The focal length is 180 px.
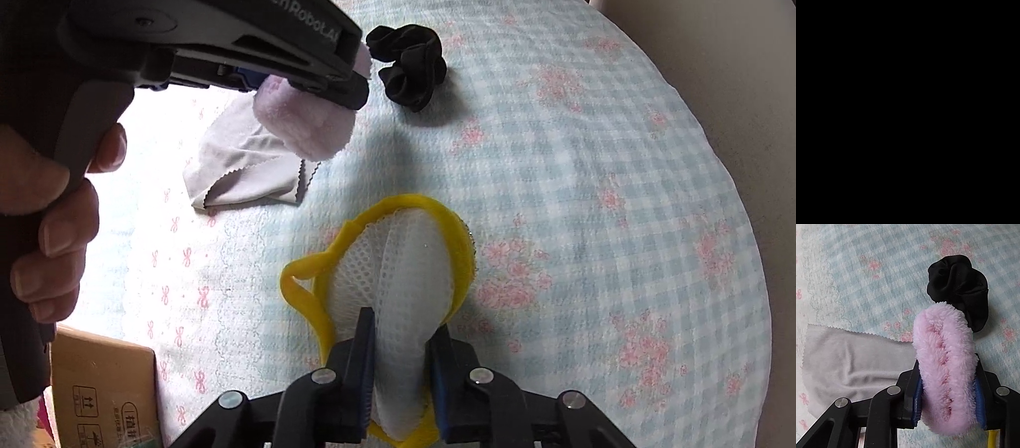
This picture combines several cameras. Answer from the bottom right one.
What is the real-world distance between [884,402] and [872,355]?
0.101 metres

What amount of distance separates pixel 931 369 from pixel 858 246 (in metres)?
0.182

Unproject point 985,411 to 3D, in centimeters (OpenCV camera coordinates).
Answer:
(3.2, 3.4, 6.7)

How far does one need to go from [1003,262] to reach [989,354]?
0.112 m

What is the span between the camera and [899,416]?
0.074 metres

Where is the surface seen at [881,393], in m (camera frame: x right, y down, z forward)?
(-0.014, 0.028, 0.084)

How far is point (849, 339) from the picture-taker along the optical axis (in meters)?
0.180

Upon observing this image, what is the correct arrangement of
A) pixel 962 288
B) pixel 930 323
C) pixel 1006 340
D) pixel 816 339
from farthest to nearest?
pixel 816 339 > pixel 1006 340 > pixel 962 288 > pixel 930 323

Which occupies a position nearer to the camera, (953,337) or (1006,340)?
(953,337)

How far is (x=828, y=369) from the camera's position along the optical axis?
177mm

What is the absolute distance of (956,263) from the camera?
0.452 feet

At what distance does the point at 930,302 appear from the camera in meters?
0.176

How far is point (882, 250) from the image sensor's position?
0.191m

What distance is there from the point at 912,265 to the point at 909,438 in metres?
0.185

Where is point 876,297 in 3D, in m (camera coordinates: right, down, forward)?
(-0.035, -0.040, 0.183)

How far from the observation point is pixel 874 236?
0.195 metres

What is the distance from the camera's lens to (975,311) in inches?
5.63

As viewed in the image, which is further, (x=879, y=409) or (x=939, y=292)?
(x=939, y=292)

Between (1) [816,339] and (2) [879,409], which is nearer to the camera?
(2) [879,409]

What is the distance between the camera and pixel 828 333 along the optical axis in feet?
0.599

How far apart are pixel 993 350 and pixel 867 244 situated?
19.0cm

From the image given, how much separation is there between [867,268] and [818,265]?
0.075 metres

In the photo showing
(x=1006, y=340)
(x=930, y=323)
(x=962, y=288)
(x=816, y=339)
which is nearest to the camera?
(x=930, y=323)
